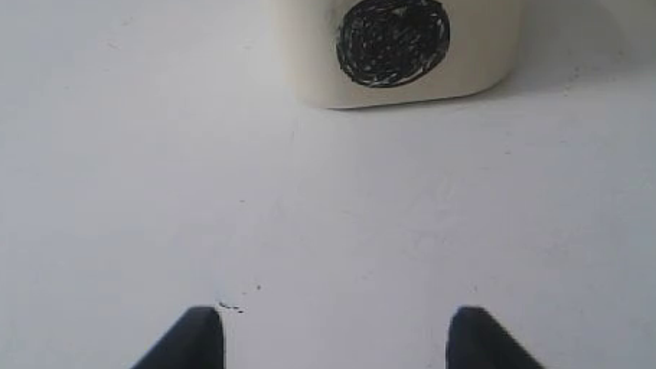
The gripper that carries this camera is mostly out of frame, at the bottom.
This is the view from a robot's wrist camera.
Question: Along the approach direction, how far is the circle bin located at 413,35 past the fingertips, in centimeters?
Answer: 28.7 cm

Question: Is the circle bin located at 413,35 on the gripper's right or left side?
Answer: right

